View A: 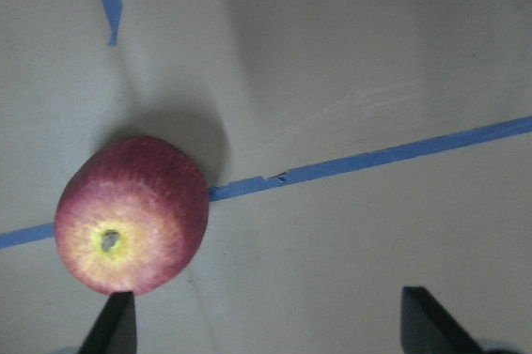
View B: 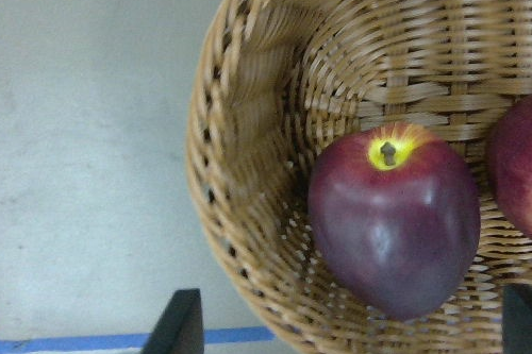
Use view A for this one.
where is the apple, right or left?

left

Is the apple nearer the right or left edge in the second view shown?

right

